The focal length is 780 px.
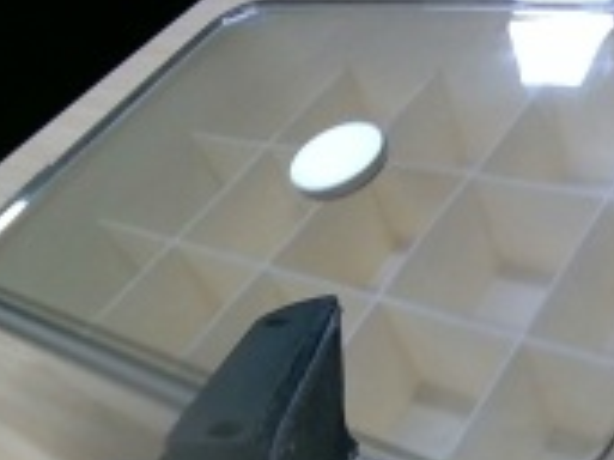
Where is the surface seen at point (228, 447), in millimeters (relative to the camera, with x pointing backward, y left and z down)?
(-70, 7, 19)

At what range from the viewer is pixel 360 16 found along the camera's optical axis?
0.37 metres

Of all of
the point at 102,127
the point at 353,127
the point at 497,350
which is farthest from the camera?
the point at 102,127

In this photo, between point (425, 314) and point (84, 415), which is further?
point (84, 415)

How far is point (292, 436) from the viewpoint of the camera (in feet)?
0.25

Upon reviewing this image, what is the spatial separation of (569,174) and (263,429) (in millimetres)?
291

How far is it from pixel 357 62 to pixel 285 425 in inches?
13.02

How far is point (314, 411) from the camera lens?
0.09 meters

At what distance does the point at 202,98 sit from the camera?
41.3 centimetres

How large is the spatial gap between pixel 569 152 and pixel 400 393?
0.444 ft

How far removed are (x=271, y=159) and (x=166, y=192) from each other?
0.197 ft

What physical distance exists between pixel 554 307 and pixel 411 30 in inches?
6.56

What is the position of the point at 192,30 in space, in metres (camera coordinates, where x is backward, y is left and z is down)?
(-0.666, 0.085, -0.155)

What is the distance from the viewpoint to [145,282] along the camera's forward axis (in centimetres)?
33.6

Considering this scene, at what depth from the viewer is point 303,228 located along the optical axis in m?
0.31

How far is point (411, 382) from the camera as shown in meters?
0.27

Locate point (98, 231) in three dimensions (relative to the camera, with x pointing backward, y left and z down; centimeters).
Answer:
(-37.2, 8.8, 0.2)

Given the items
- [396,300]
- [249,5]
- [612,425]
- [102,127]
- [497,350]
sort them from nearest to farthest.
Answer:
[612,425] → [497,350] → [396,300] → [102,127] → [249,5]

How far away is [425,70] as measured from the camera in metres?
0.36

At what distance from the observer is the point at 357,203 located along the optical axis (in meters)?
0.32

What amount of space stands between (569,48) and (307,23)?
0.14 m

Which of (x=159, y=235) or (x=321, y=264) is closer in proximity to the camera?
(x=321, y=264)

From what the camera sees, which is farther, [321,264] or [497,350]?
[321,264]
